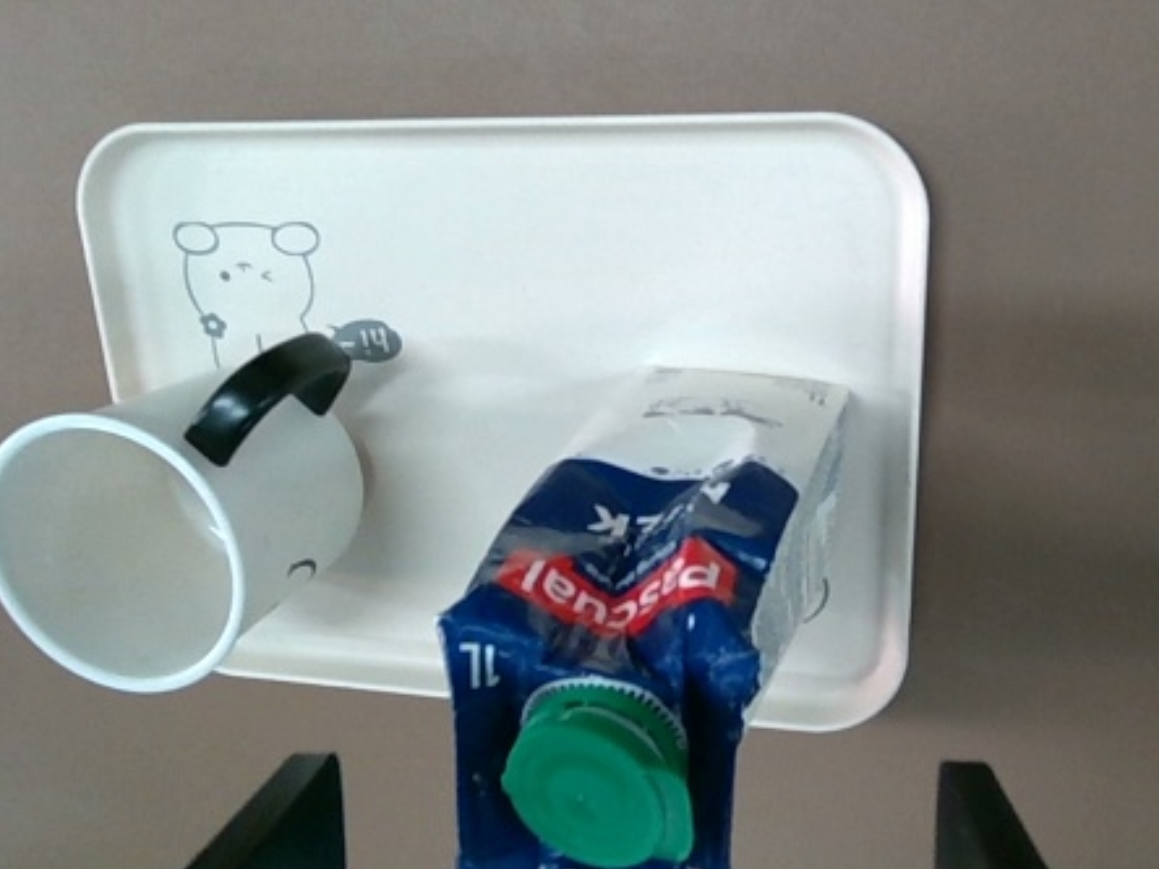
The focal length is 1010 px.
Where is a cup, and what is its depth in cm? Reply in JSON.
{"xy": [144, 525], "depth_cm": 36.8}
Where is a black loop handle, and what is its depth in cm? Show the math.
Pixel: (306, 369)
Endpoints: (186, 438), (348, 355)
Span in pixels = sqrt((348 - 186)**2 + (438 - 355)**2) = 182 px
Real span ~ 5.9 cm
Depth = focal length * real span / span in pixels = 1010 * 5.9 / 182 = 32.7 cm
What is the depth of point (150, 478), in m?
0.36
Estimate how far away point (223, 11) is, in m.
0.35
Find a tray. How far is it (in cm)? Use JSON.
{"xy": [505, 264], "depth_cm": 35.5}
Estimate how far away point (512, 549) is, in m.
0.20
